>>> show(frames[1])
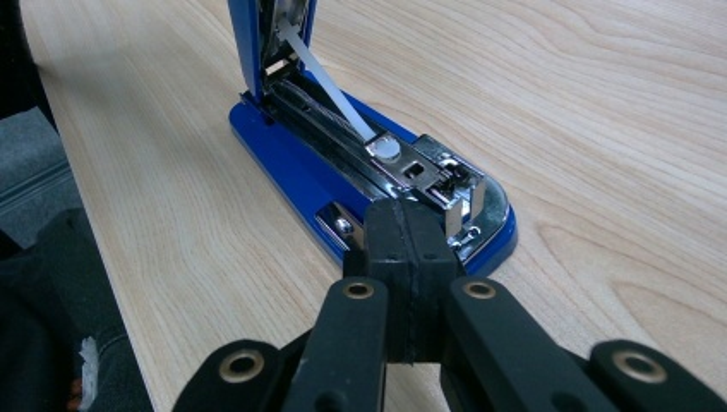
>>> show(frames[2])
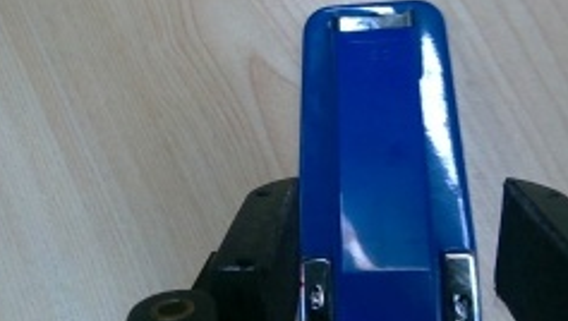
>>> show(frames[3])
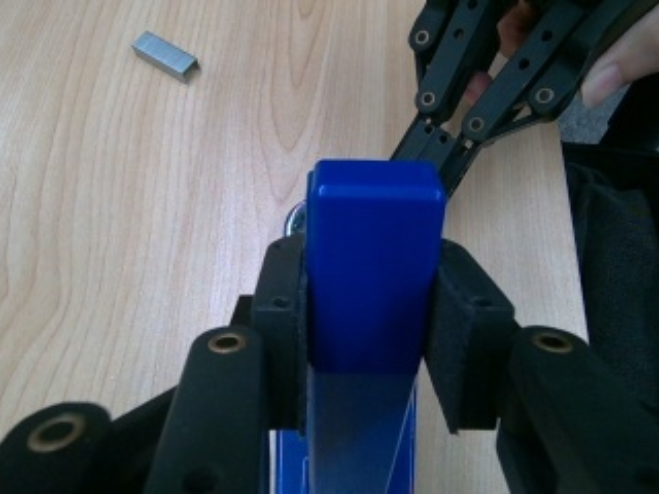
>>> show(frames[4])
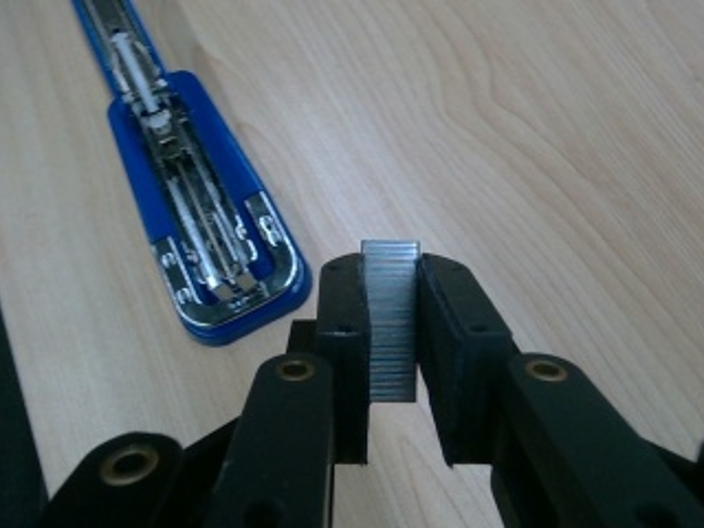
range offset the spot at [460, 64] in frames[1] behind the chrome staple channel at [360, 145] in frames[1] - 7 centimetres
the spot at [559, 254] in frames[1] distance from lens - 12 centimetres
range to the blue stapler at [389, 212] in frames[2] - 13 centimetres
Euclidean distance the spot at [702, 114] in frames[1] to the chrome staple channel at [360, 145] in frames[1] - 14 centimetres
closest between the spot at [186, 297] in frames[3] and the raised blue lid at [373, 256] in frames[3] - the raised blue lid at [373, 256] in frames[3]
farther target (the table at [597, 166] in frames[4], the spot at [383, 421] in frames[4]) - the table at [597, 166] in frames[4]
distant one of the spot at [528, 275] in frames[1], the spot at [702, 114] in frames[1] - the spot at [702, 114] in frames[1]
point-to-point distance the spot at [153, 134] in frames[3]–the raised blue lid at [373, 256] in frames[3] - 19 centimetres
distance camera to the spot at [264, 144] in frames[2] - 18 centimetres
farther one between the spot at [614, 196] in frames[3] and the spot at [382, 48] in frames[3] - the spot at [614, 196] in frames[3]
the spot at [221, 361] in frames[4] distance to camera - 20 centimetres
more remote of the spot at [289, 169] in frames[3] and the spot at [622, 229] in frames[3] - the spot at [622, 229] in frames[3]
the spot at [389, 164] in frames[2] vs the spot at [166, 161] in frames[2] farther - the spot at [166, 161] in frames[2]
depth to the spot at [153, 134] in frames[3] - 22 centimetres
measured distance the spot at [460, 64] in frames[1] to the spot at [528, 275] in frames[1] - 12 centimetres
